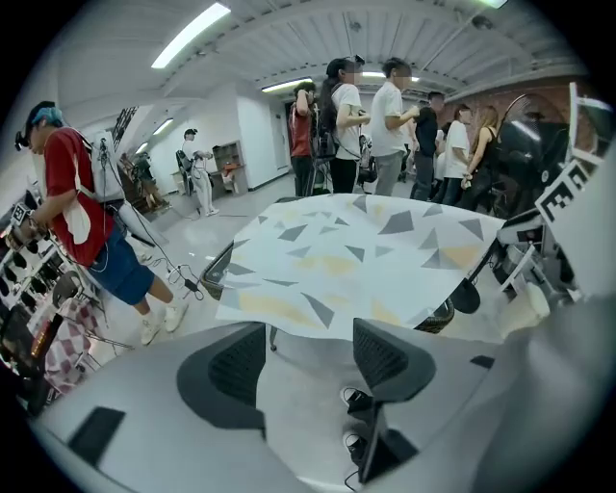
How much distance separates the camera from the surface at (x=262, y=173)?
380.0 cm
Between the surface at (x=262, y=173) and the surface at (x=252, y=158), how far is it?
56.2 cm
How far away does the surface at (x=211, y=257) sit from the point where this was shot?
153.6 cm
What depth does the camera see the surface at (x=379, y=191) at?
124.9 cm
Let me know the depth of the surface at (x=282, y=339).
82.3 cm
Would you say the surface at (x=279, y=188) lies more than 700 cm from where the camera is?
nope
